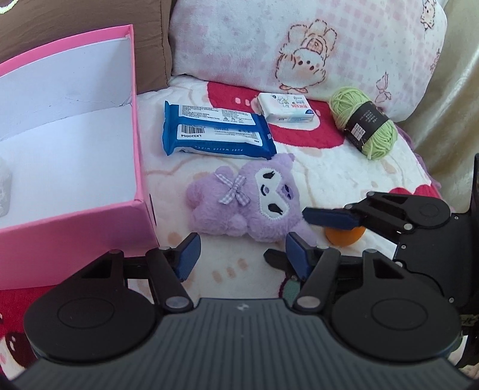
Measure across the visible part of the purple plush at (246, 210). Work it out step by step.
True size ≈ 9.7 cm
Edges: (190, 223), (299, 199)
Apparent size = √((299 − 190)² + (223 − 199)²) = 112 px
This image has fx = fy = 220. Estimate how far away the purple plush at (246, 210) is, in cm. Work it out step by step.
Depth = focal length × true size / apparent size = 220 × 9.7 / 112 = 19.1 cm
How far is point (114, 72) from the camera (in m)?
0.20
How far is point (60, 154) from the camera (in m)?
0.18
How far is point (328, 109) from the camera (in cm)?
35.7
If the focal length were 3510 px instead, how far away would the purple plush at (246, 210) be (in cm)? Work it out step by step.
Depth = focal length × true size / apparent size = 3510 × 9.7 / 112 = 304.0 cm
